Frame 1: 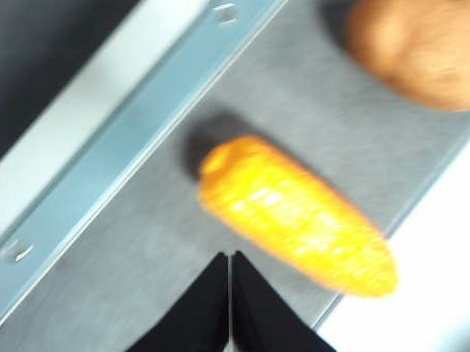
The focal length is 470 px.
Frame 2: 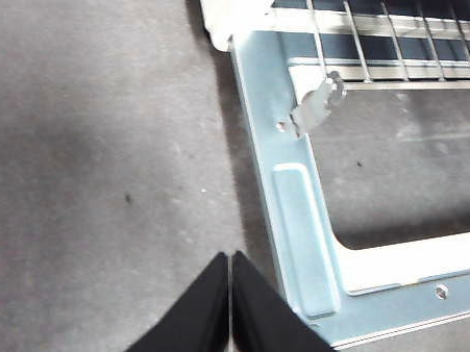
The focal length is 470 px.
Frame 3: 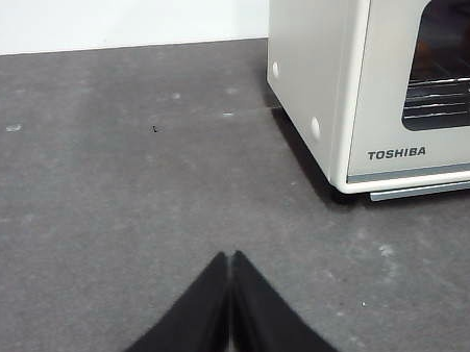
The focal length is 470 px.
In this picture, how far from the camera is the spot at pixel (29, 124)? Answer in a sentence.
The picture puts the spot at pixel (29, 124) at a depth of 0.488 m.
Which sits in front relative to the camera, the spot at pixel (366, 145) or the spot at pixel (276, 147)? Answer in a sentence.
Depth-wise, of the spot at pixel (366, 145) and the spot at pixel (276, 147), the nearer is the spot at pixel (366, 145).
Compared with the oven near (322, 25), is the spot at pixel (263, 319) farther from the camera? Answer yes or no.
no
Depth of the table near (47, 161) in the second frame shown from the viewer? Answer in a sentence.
Along the camera's viewing axis, the table near (47, 161) in the second frame shown is 0.236 m out.
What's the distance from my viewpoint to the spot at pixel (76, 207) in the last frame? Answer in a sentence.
The camera's distance to the spot at pixel (76, 207) in the last frame comes out to 0.365 m.
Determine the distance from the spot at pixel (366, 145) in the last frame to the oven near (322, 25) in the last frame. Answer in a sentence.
The vector from the spot at pixel (366, 145) in the last frame to the oven near (322, 25) in the last frame has a length of 0.085 m.
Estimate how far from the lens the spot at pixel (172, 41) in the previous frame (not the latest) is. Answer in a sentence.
The spot at pixel (172, 41) in the previous frame (not the latest) sits 0.284 m from the camera.
